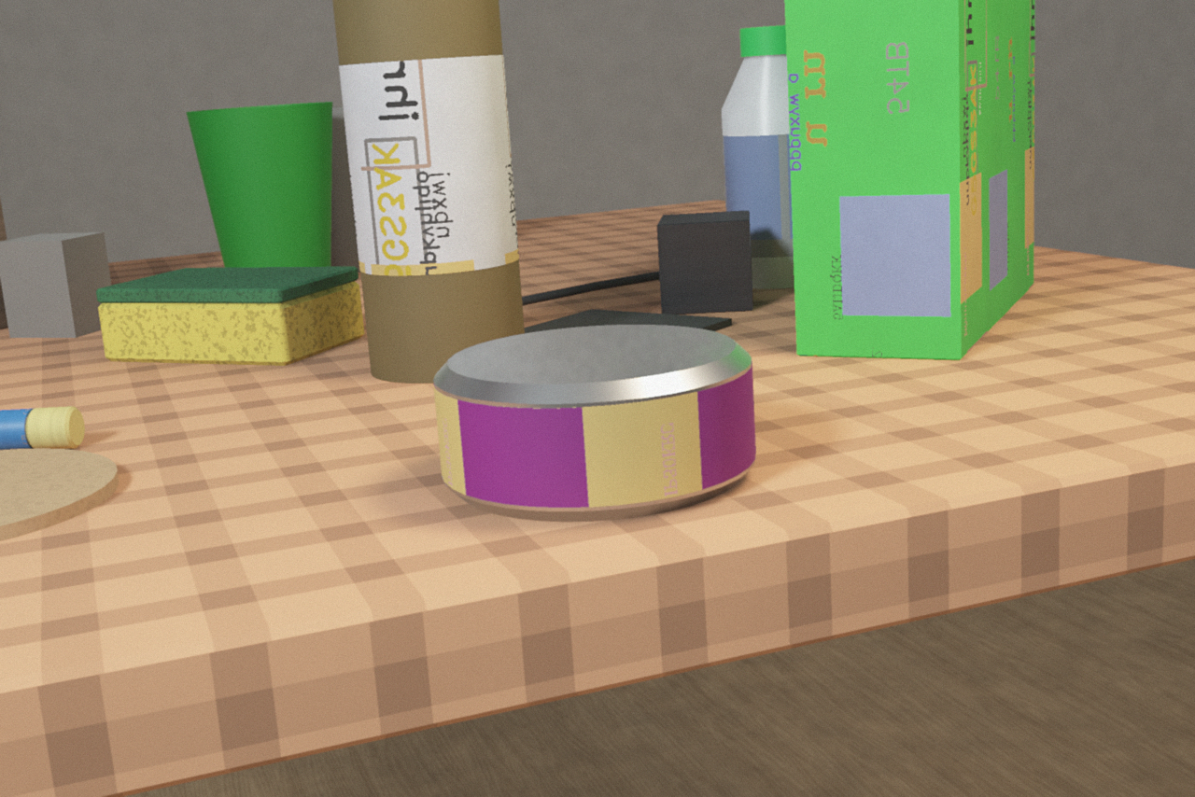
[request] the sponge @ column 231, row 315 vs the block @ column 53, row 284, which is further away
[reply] The block is more distant.
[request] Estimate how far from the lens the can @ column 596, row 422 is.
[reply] Roughly 34.4 centimetres.
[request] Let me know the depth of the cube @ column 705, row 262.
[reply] Estimated at 62.6 centimetres.
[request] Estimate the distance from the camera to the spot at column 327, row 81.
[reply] It's 395.5 centimetres away.
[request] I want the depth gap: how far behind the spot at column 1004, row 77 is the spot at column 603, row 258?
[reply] Looks like 27.3 centimetres.
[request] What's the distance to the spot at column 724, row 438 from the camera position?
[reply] Somewhere near 36.1 centimetres.
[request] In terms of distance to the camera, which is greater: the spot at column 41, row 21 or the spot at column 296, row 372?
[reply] The spot at column 41, row 21 sits farther back.
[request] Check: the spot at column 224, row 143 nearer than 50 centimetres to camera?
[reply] No
